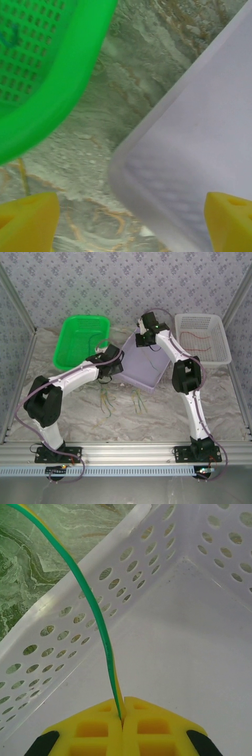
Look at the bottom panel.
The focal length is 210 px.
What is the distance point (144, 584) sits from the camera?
0.513ft

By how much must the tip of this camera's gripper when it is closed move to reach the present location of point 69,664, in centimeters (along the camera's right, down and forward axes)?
(-4.5, -0.7, 7.3)

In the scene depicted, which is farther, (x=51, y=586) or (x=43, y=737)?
(x=51, y=586)

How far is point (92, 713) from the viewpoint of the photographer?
76mm

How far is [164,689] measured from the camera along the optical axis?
6.25 inches

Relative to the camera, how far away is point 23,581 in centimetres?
19.5

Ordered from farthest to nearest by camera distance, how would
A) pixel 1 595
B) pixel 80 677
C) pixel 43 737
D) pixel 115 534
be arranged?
pixel 1 595, pixel 80 677, pixel 115 534, pixel 43 737

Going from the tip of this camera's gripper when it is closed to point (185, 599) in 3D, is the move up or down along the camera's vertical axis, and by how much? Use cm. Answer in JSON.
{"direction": "up", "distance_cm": 5.9}

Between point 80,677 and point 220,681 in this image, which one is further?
point 80,677

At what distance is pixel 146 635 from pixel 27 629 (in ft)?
0.308

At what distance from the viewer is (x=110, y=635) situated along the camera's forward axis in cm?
17.0

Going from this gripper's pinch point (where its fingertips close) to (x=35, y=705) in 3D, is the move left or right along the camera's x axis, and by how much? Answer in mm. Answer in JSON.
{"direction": "left", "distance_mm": 78}

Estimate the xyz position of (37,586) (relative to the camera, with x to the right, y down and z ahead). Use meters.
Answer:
(-0.084, -0.041, 0.191)

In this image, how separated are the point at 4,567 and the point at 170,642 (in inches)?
7.00

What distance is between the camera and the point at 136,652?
16.5 centimetres

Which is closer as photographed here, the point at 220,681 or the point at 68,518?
the point at 220,681

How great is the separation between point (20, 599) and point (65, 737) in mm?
169

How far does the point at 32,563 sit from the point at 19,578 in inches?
0.77

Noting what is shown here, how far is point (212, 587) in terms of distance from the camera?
15.8 cm

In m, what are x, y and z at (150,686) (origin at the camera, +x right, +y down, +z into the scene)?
(0.019, 0.044, 0.161)

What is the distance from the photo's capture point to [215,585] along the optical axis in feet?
0.517

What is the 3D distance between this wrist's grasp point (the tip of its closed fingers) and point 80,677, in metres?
0.088

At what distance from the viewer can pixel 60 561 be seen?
0.185 meters

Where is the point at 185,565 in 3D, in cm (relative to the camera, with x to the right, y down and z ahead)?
(4.7, -5.1, 16.3)

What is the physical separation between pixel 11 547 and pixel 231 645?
0.722 feet

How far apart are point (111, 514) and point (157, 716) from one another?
171 millimetres

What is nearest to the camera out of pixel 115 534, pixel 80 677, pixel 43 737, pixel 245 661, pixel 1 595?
pixel 43 737
